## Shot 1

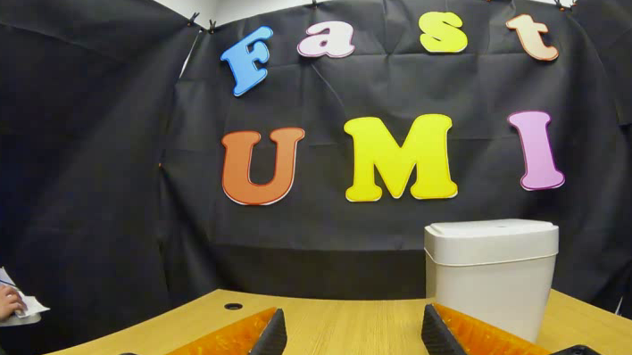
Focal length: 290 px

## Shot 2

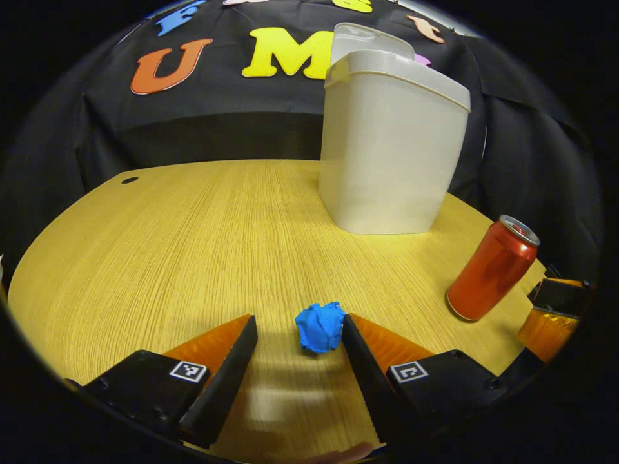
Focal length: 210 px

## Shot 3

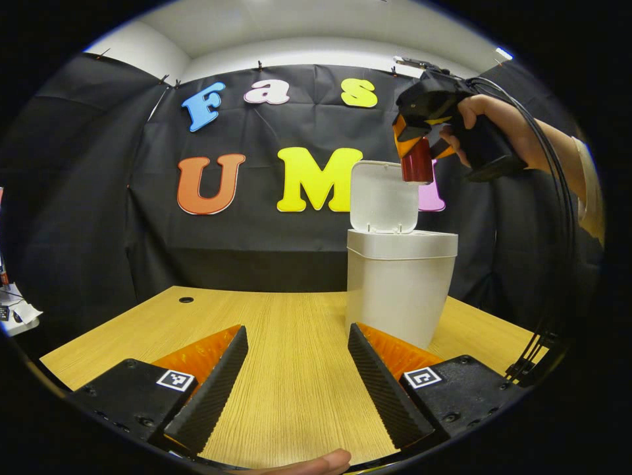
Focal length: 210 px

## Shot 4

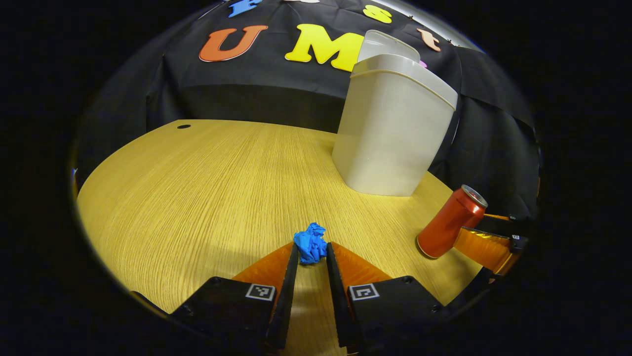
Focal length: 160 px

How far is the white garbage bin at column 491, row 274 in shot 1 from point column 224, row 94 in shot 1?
1.027 m
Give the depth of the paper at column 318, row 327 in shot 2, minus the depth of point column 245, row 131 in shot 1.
-0.825 m
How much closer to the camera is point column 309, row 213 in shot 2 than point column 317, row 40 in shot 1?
0.677 m
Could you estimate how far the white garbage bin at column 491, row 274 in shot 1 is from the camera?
0.279 m
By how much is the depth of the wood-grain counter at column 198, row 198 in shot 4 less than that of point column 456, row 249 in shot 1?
0.148 m
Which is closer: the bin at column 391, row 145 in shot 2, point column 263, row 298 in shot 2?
point column 263, row 298 in shot 2
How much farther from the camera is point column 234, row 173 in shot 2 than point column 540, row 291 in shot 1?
0.167 m
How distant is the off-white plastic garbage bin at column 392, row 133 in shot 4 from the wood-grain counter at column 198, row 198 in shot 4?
0.279 m
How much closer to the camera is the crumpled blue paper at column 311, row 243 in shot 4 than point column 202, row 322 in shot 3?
0.287 m
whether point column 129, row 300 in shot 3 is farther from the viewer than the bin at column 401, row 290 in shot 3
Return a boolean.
true
